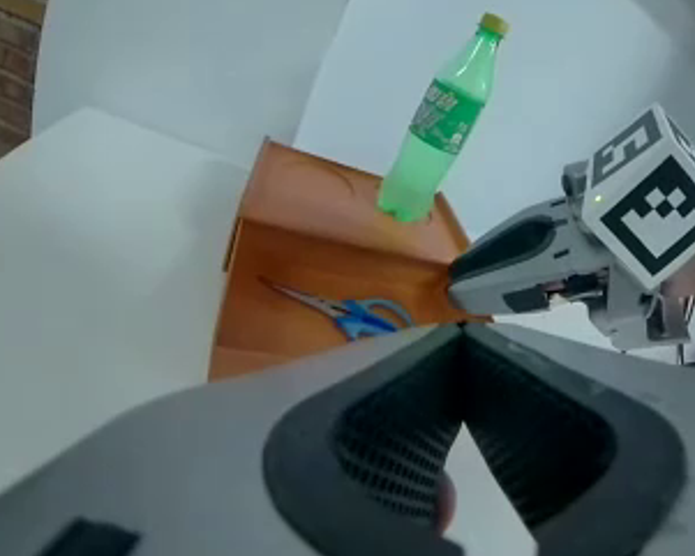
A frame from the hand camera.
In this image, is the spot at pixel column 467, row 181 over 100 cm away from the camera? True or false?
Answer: False
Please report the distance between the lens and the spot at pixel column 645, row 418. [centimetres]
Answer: 4.9 cm
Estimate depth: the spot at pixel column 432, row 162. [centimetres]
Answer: 32.9 cm
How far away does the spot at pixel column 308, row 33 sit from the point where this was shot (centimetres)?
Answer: 36.1 cm
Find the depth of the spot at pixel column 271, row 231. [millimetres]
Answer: 317 mm
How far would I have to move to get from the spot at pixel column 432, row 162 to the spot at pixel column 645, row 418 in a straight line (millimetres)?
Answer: 316 mm
